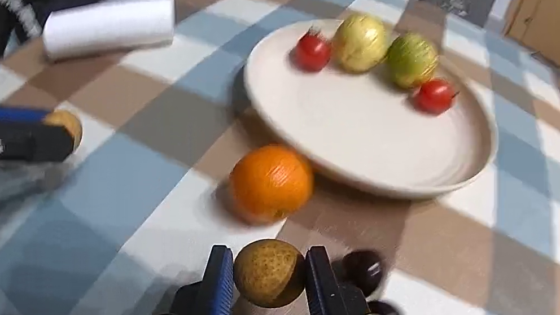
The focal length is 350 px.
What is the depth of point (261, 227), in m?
0.186
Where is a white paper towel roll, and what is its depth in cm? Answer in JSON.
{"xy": [130, 22], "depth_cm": 26.5}
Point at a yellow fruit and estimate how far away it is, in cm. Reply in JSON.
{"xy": [268, 268], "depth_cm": 11.9}
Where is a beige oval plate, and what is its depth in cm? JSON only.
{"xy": [359, 128], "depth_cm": 24.3}
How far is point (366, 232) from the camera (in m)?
0.191
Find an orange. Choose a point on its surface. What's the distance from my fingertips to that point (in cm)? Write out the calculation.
Where the fingertips would meet: pixel (270, 270), depth ≈ 12.9 cm
Orange: pixel (271, 182), depth ≈ 16.2 cm
Ahead = object depth - fingertip depth = 16.2 - 12.9 = 3.3 cm
Right of the fingertips ≈ 0.1 cm
Down from the fingertips ≈ -3.3 cm
Straight-line distance = √(ahead² + right² + down²) = √(3.3² + 0.1² + (-3.3)²) = 4.7 cm
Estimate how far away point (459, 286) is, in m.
0.172
